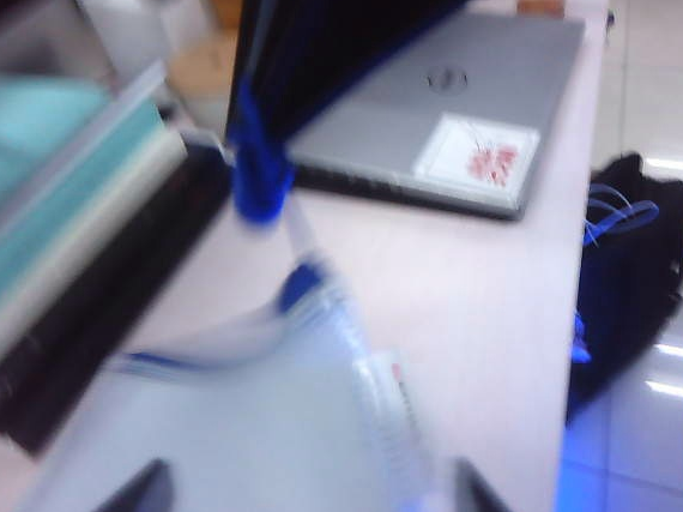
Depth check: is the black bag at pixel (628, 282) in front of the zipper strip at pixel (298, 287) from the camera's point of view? no
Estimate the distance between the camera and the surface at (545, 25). 0.622 metres
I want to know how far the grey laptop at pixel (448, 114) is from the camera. 0.529 metres
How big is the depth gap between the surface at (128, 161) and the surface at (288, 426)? 0.097 metres
